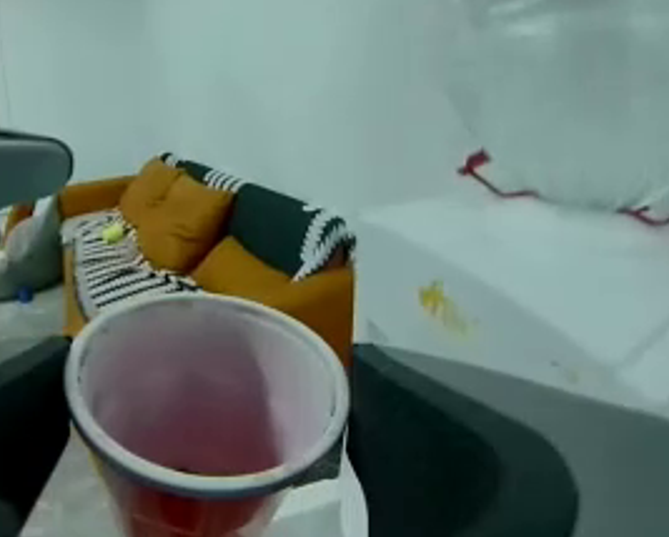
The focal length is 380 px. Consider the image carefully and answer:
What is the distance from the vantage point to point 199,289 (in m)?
1.03

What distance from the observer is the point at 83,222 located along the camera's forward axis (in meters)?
1.55

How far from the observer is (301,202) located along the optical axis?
1.00 metres

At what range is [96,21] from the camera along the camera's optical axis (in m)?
1.74

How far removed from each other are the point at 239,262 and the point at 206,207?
278mm

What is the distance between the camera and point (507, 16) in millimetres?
242

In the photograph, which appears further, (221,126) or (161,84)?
(161,84)

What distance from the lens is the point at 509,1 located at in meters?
0.23

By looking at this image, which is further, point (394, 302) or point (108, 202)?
point (108, 202)

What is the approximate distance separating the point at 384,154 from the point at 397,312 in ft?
1.63

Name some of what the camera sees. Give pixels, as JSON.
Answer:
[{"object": "cup", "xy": [206, 440]}]

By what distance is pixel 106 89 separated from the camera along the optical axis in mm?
1953

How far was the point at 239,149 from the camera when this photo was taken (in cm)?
122.2

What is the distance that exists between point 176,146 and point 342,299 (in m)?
1.32

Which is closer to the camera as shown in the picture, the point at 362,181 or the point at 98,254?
the point at 362,181

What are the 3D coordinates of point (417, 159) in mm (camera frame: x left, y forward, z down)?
(-159, 709, -194)

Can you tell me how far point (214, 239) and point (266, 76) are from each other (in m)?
0.54

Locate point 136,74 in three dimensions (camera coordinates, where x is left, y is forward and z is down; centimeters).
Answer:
(125.1, 200.6, -124.4)
